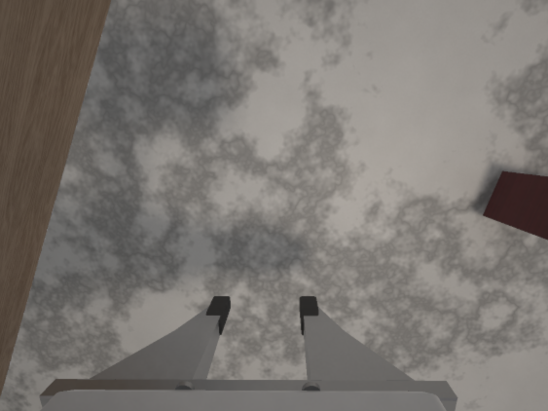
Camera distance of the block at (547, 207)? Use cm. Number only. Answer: 11.7
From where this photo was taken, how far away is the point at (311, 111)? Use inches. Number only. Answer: 5.9
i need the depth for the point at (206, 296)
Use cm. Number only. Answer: 18.6
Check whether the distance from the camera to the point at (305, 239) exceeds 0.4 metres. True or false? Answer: false
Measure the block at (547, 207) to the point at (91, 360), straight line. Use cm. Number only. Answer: 31.9
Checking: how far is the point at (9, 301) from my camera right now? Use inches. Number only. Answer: 53.6
